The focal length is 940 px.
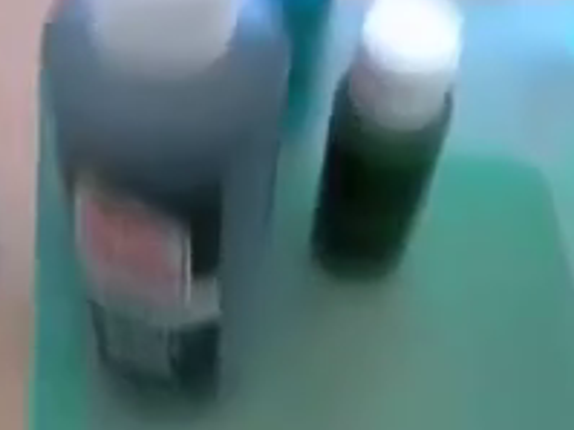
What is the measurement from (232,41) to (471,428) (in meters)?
0.166

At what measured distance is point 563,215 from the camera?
344mm

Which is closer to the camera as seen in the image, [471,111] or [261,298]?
[261,298]

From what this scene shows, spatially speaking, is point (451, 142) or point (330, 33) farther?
point (451, 142)

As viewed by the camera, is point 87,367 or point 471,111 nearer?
point 87,367

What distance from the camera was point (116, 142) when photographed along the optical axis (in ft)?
0.597

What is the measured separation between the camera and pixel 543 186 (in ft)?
1.152

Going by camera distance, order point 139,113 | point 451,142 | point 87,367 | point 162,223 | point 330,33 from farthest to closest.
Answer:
point 451,142
point 330,33
point 87,367
point 162,223
point 139,113

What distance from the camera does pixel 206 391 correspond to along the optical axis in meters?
0.288

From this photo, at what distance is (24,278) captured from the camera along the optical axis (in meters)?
0.310

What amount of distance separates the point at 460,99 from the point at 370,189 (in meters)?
0.109

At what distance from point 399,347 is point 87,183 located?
145mm

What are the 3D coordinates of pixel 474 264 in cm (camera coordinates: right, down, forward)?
(6.6, 1.8, 32.9)

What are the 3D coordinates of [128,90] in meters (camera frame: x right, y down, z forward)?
(-0.029, -0.022, 0.176)

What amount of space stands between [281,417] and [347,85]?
0.104 meters

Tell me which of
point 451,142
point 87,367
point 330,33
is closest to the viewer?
point 87,367

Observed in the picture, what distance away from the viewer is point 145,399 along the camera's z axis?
28.6 cm

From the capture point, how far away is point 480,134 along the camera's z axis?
14.27 inches

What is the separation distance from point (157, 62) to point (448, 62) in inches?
3.81

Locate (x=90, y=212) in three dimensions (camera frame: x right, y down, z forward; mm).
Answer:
(-43, 0, 205)

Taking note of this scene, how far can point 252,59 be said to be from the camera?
184 mm

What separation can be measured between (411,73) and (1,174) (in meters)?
0.161

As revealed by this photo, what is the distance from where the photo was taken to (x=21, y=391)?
11.32 inches
